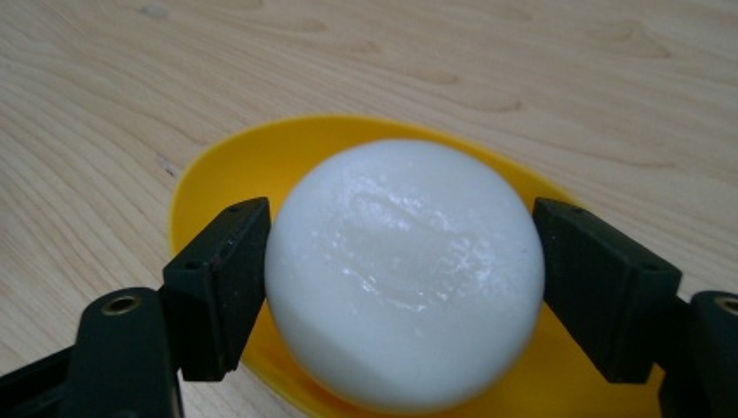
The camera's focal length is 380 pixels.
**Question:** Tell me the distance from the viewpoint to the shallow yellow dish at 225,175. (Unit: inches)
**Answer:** Depth: 4.5 inches.

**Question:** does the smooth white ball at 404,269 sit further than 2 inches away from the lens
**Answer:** Yes.

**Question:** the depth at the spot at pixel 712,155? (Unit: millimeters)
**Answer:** 153 millimeters from the camera.

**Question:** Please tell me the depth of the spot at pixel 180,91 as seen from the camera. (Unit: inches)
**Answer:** 8.1 inches from the camera.

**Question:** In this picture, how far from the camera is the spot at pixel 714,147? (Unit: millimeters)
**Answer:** Approximately 155 millimeters.

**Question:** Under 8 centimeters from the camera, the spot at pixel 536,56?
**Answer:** No.

